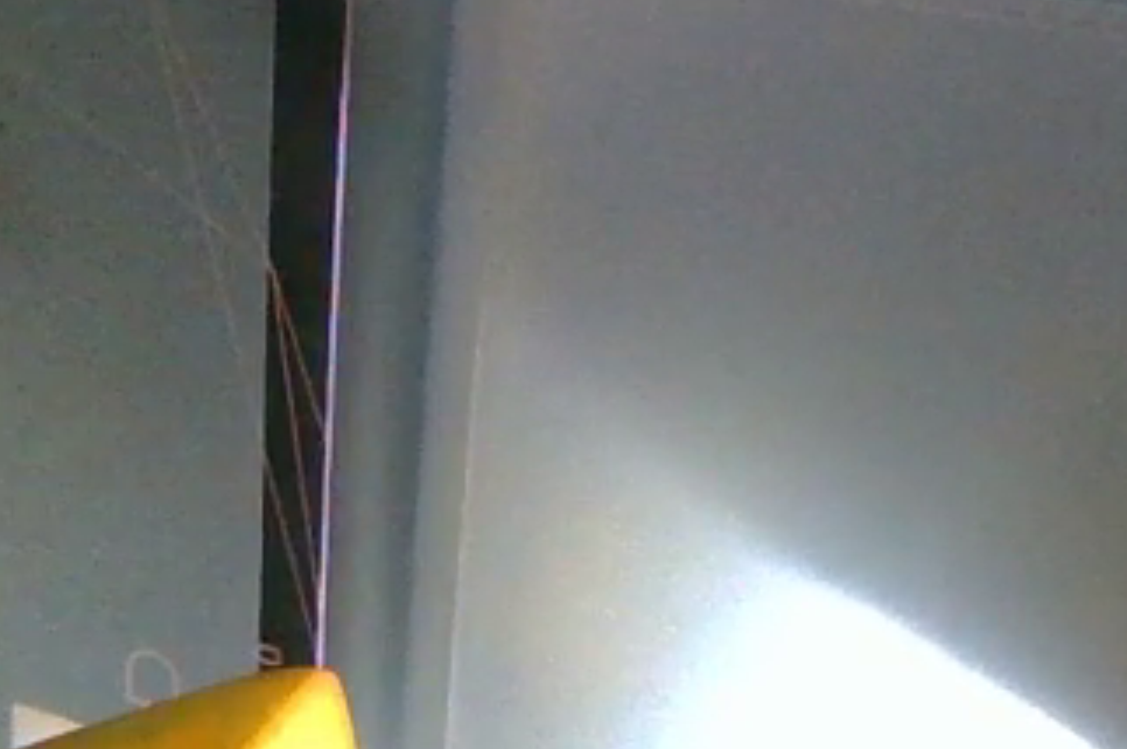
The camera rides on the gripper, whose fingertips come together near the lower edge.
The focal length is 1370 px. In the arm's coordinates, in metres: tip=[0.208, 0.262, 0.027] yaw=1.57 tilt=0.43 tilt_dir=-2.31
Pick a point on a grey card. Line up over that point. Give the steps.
Grey card: at (15, 393)
Going straight down, the gripper lands at: (800, 692)
Error right in the image ≈ -0.067 m
Error up in the image ≈ 0.018 m
Image right, in the arm's axes = (cos(yaw), sin(yaw)) = (cos(1.57), sin(1.57)) = (0.001, 1.000)
Image up, in the arm's axes = (-sin(yaw), cos(yaw)) = (-1.000, 0.001)
Move = error right · image right + error up · image up = -0.067 · (0.001, 1.000) + 0.018 · (-1.000, 0.001) = (-0.018, -0.067) m
Goal = tip + move = (0.208, 0.262) + (-0.018, -0.067) = (0.190, 0.195) m
Distance to move = √((-0.018)² + (-0.067)²) = 0.069 m
Lined up already (within 0.02 m)? 0.069 ≥ 0.02, so no
